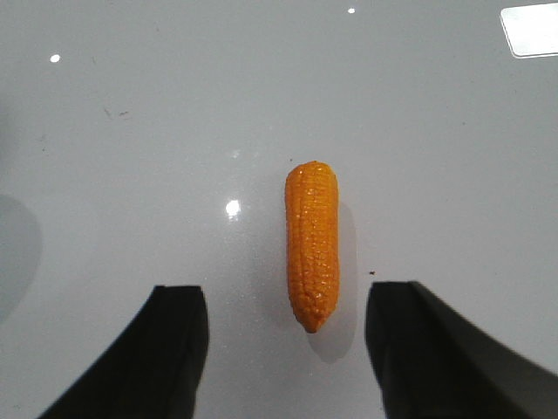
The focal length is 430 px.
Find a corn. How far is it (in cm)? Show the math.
Location: (310, 187)
Endpoints: (311, 161), (313, 332)
Size in the image = sqrt((313 - 311)^2 + (332 - 161)^2) = 171 px
Physical size ≈ 13.4 cm
Depth = focal length * physical size / size in the image = 430 * 13.4 / 171 = 33.7 cm
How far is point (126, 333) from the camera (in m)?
0.088
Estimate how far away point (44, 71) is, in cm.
53.4
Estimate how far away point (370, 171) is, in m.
0.391
